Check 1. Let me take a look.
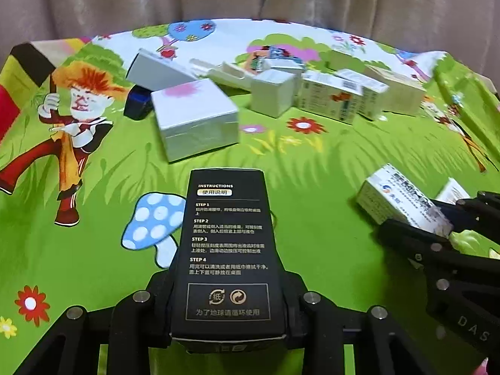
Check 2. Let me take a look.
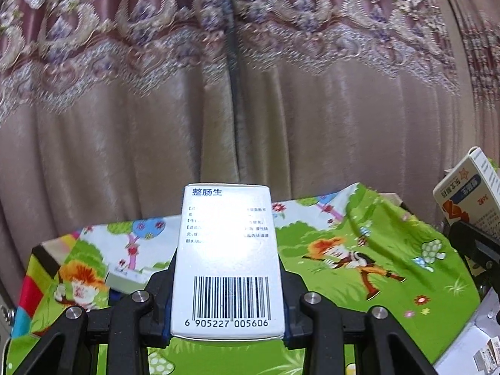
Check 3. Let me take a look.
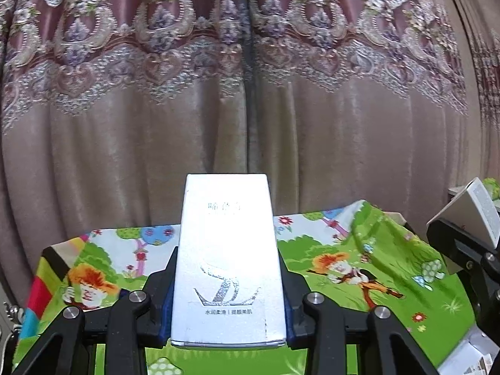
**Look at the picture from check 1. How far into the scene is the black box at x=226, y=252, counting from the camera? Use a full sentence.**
The black box at x=226, y=252 sits 8.7 cm from the camera.

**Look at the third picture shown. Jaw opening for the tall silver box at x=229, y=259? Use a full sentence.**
The estimated width of the tall silver box at x=229, y=259 is 4.1 cm.

